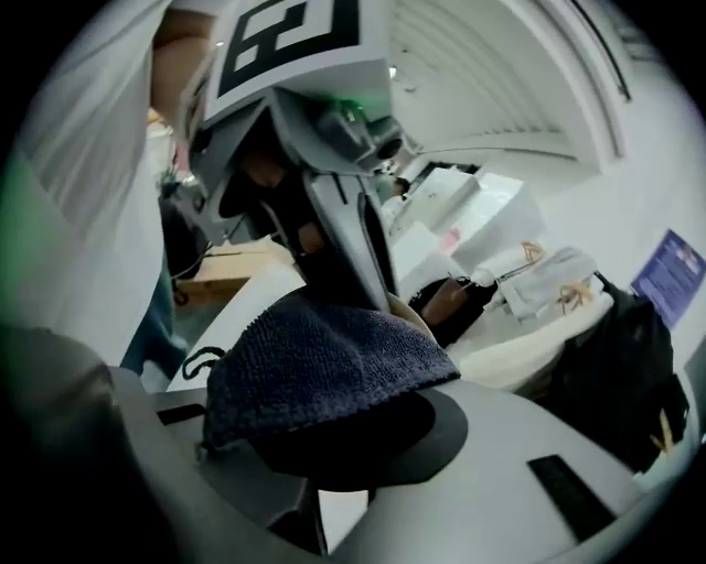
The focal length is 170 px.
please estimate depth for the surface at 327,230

I'd say 78 mm.

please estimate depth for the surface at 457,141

I'd say 2363 mm.

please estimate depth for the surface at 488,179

I'd say 952 mm.

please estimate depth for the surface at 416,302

I'd say 1049 mm.

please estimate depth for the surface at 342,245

I'd say 83 mm.

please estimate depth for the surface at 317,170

I'd say 65 mm.

